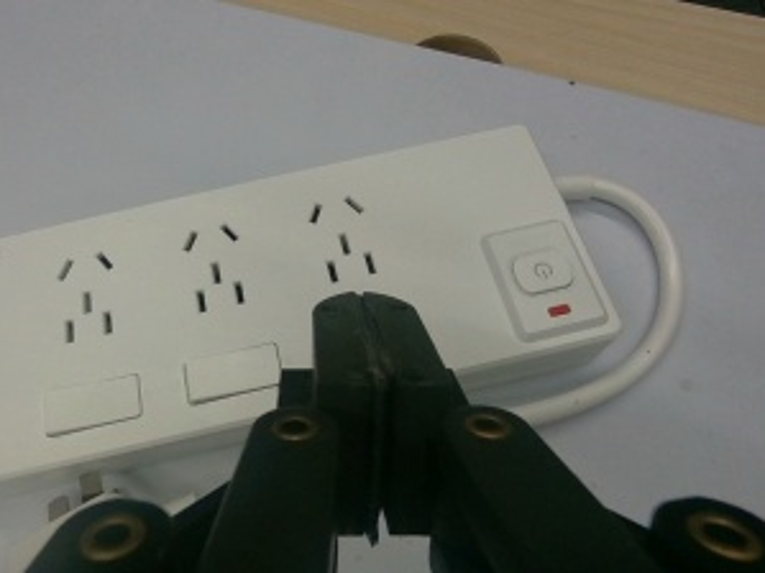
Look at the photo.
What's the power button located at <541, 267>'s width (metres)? 0.018 m
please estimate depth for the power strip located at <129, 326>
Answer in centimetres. 18.0 cm
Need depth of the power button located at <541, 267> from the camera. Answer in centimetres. 17.6 cm
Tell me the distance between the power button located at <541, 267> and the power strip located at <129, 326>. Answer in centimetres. 13.3 cm
